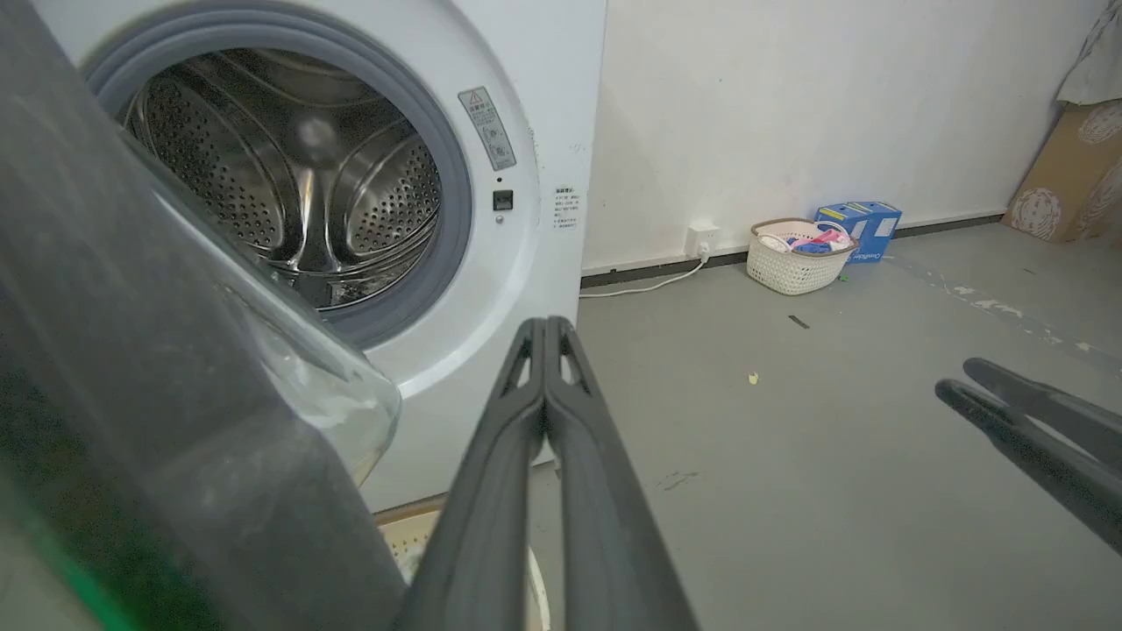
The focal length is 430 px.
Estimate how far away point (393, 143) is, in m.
0.72
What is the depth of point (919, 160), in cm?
152.6
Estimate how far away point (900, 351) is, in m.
1.06
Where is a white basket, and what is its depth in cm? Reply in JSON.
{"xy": [796, 272], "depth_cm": 123.2}
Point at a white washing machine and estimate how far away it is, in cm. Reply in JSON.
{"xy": [368, 124], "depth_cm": 69.1}
